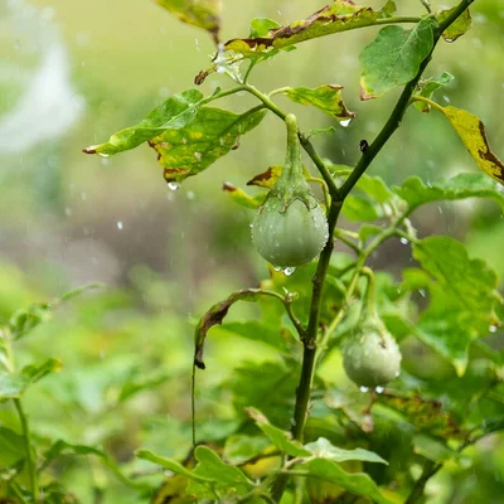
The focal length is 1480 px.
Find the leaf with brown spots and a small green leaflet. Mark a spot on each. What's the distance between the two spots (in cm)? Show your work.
Leaf with brown spots: pixel (202, 141), depth: about 77.6 cm
Small green leaflet: pixel (153, 124), depth: about 73.6 cm
Offset in the image plane: about 2.6 cm
Depth offset = 77.6 - 73.6 = 4.0 cm
Straight-line distance = sqrt(offset in the image plane^2 + depth offset^2) = sqrt(2.6^2 + 4.0^2) = 4.8 cm
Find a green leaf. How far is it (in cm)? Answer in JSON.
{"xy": [452, 297], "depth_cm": 94.1}
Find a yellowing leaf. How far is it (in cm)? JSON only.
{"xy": [476, 143], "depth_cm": 74.8}
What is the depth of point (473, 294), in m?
0.899
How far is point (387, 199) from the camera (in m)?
0.938
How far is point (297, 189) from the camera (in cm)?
74.6
